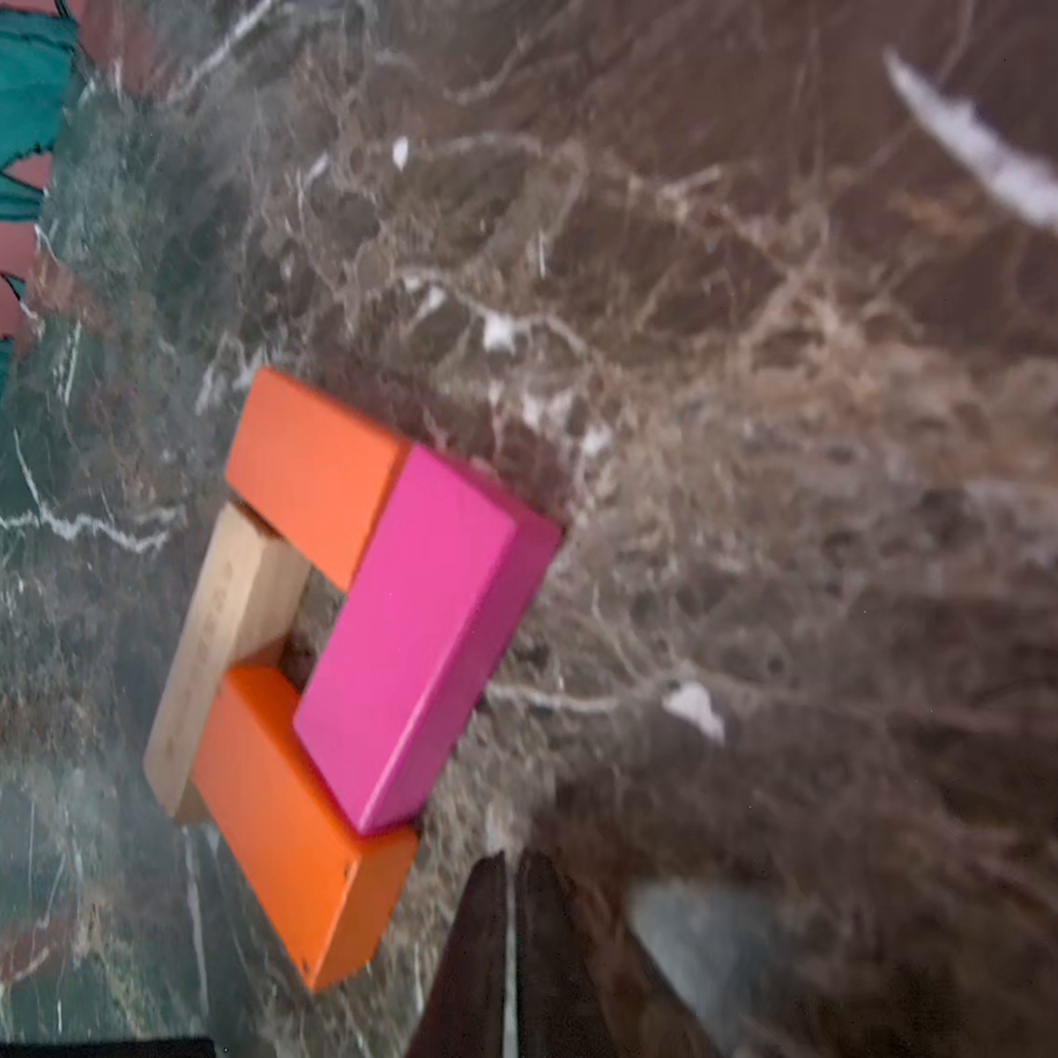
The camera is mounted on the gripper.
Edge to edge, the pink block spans 3.1 cm.
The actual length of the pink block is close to 6.2 cm.
